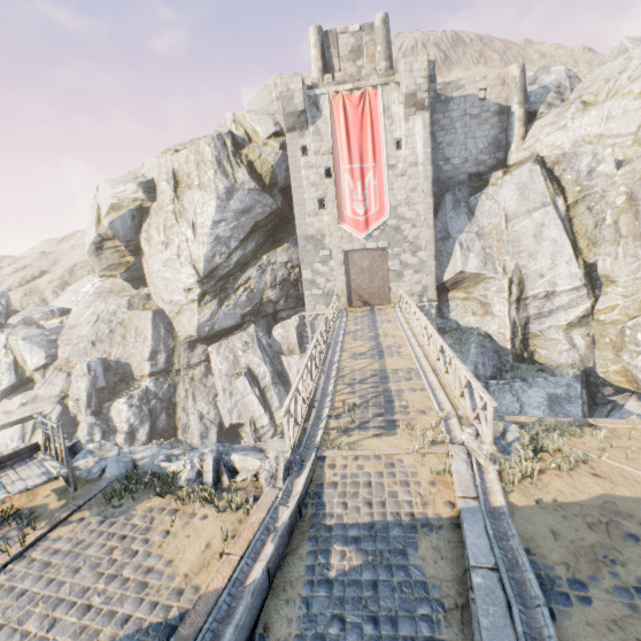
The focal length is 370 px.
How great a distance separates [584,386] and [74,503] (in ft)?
73.4

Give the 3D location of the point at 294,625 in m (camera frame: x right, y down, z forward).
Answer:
(-0.38, 4.42, 5.26)

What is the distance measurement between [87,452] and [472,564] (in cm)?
902

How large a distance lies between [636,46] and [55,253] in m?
75.5

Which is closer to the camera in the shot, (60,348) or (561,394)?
(561,394)

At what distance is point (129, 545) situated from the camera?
6.35 metres

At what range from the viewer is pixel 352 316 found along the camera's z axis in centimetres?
2299

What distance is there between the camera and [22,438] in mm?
23295

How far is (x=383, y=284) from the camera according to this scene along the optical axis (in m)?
25.5

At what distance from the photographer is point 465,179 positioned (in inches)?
1029

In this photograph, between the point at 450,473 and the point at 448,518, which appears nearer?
the point at 448,518

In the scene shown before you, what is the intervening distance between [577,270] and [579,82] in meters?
13.9

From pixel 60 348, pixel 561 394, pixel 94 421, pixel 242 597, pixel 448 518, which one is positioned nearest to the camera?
pixel 242 597

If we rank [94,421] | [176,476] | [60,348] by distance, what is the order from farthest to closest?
[60,348]
[94,421]
[176,476]

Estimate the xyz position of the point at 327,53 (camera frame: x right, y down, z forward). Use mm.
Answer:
(541, -19635, 27309)

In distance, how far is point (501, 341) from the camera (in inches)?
890

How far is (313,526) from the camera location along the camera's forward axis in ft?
22.0

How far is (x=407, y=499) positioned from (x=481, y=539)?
1674 millimetres

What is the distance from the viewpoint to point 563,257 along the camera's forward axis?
70.5ft

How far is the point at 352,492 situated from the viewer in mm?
7339

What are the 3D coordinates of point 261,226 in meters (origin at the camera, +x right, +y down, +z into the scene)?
(-4.31, -6.79, 26.78)

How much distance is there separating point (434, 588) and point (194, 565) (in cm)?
374

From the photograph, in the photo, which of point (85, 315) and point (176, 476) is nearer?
point (176, 476)
